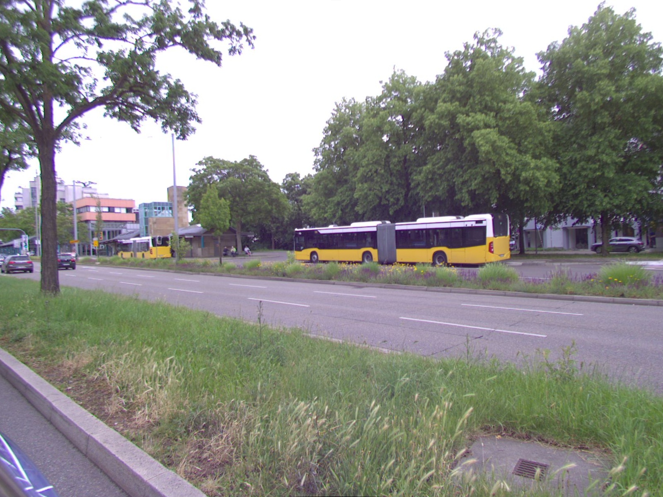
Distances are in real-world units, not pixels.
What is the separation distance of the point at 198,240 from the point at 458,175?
39.4 m

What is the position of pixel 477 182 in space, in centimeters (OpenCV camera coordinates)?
(899, -392, 2533)

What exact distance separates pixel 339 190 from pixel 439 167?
12138 millimetres

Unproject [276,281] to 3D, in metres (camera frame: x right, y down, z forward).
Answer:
(-2.93, 1.69, 22.03)

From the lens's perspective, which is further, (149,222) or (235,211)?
(149,222)

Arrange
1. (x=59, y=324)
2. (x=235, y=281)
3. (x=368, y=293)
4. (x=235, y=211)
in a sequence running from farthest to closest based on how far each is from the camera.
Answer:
(x=235, y=211) > (x=235, y=281) > (x=368, y=293) > (x=59, y=324)

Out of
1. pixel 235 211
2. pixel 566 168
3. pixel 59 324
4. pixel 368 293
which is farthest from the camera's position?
pixel 235 211

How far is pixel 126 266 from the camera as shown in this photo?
130ft

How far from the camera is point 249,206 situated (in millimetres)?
52050

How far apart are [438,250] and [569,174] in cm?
971

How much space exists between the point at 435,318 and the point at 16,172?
61.8 ft

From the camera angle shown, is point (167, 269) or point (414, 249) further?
point (167, 269)

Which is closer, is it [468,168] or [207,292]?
[207,292]

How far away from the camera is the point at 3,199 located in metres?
17.7

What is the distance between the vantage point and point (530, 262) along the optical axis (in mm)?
24704

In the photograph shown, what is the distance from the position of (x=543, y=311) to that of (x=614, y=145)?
20355 mm

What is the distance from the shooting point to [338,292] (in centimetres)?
1572

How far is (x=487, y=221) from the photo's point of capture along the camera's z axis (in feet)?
75.7

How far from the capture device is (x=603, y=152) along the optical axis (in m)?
24.5

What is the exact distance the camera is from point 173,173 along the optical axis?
34625 mm

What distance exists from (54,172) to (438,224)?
65.2 ft

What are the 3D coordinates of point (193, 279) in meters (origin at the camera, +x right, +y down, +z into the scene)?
(-8.13, 1.79, 24.50)

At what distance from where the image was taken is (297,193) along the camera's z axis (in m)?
76.0
